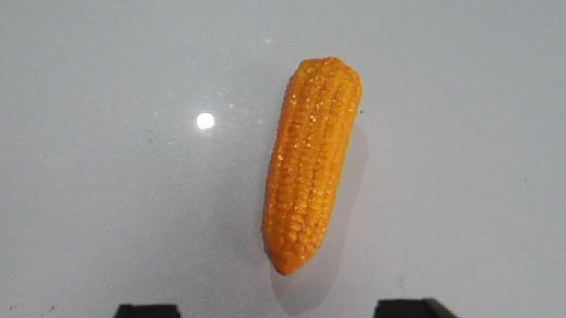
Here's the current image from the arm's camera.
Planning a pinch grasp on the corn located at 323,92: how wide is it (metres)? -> 0.040
